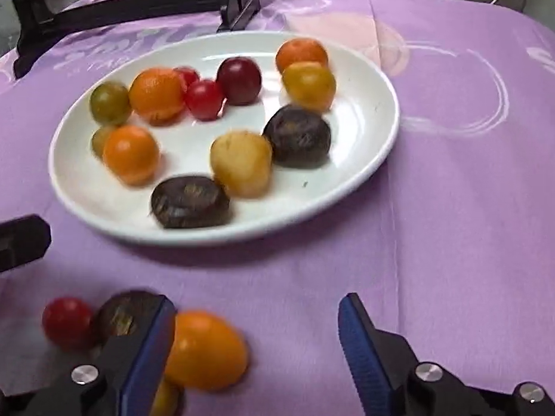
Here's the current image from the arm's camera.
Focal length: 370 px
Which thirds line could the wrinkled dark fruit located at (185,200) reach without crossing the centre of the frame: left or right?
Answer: left
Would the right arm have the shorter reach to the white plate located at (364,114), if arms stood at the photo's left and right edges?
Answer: yes
